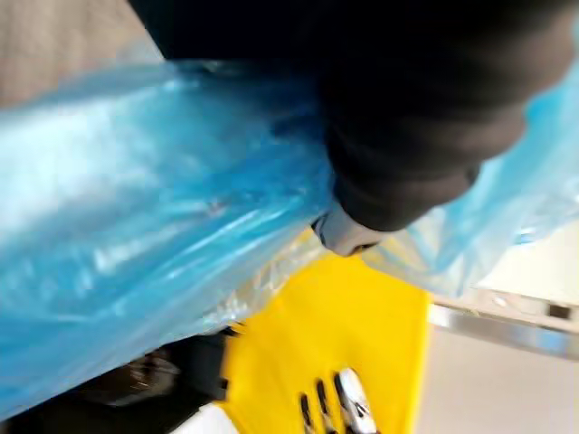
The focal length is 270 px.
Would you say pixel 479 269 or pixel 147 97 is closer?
pixel 147 97

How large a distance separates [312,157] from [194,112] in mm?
33

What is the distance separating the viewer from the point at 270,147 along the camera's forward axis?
0.239ft

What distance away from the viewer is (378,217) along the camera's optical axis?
6.8 cm

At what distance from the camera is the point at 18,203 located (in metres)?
0.067

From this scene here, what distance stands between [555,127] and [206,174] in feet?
0.330

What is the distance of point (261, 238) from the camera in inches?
3.05

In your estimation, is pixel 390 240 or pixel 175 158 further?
pixel 390 240

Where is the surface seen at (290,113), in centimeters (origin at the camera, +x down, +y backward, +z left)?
(-2.9, -7.2, 0.2)

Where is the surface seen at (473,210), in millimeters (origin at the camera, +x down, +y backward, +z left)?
(-5, -97, -62)

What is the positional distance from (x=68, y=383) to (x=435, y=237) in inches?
5.49

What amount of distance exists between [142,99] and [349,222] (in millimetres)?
62

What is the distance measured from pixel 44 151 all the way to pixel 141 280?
40mm

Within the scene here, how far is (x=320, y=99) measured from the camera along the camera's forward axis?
6.8 centimetres

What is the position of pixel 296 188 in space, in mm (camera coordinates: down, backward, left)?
(-10, -75, 1)

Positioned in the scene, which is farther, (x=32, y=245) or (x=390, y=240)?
(x=390, y=240)

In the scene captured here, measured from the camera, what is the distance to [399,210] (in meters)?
0.064

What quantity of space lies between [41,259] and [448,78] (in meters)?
0.101

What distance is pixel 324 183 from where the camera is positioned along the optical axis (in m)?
0.077

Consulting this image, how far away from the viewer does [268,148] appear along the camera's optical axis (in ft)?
0.239

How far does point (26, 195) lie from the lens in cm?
6.7
